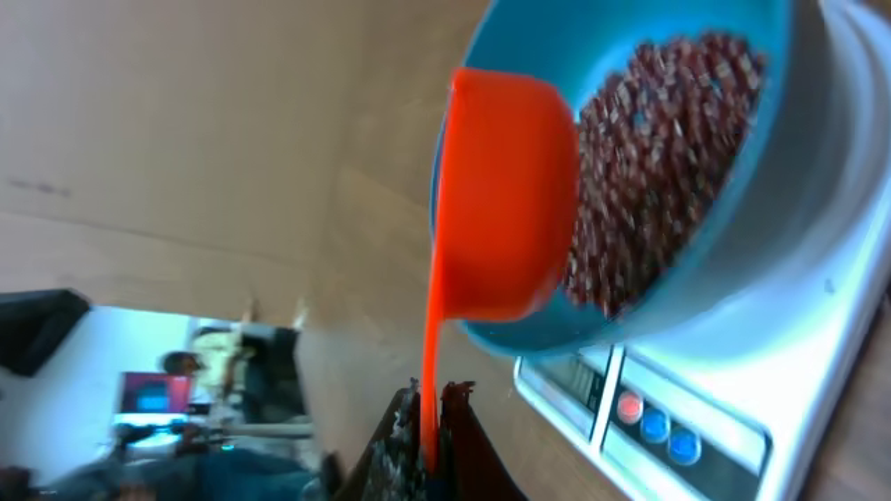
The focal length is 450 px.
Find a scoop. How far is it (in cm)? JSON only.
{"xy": [508, 195], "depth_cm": 9.0}
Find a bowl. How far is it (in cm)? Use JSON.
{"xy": [696, 279], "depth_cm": 11.0}
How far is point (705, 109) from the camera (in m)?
0.168
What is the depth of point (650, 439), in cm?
19.4
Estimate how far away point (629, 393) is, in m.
0.205
